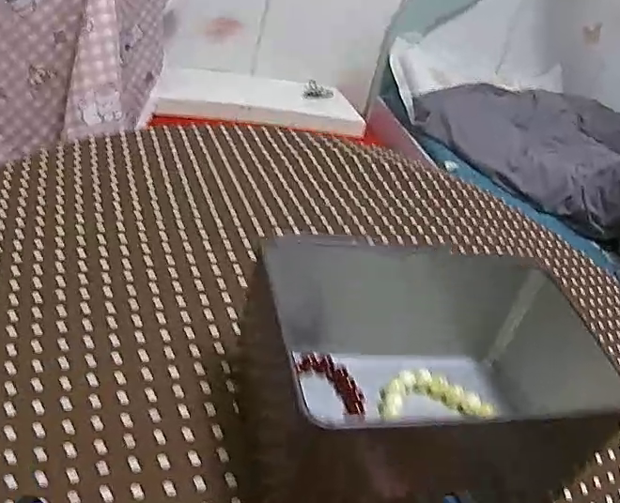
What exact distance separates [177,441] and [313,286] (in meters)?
0.09

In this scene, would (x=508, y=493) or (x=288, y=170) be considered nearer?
(x=508, y=493)

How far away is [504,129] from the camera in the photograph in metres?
1.39

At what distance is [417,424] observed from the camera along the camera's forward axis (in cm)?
16.5

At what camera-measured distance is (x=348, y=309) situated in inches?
10.09

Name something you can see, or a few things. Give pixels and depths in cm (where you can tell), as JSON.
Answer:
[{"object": "pale green bead bracelet", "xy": [434, 394]}, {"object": "grey metal tin", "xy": [561, 389], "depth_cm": 24.2}, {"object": "round brown polka-dot table", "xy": [14, 371], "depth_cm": 22.0}, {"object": "dark red bead bracelet", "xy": [335, 375]}]

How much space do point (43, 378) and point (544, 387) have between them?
22.5 centimetres

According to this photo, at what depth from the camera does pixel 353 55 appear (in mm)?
1701

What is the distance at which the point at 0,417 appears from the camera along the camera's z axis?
0.645 ft

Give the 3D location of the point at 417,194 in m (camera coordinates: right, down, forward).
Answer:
(0.084, -0.046, 0.449)

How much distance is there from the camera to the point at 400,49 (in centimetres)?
162.8

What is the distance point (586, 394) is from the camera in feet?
0.74

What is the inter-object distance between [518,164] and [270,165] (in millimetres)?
1009

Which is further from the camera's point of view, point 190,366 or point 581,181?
point 581,181

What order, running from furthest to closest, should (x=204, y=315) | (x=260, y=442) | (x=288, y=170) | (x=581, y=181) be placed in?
(x=581, y=181) > (x=288, y=170) > (x=204, y=315) > (x=260, y=442)

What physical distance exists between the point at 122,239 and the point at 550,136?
4.332 feet

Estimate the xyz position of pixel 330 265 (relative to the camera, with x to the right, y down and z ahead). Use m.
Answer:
(0.008, 0.005, 0.239)

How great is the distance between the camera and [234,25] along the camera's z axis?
62.24 inches
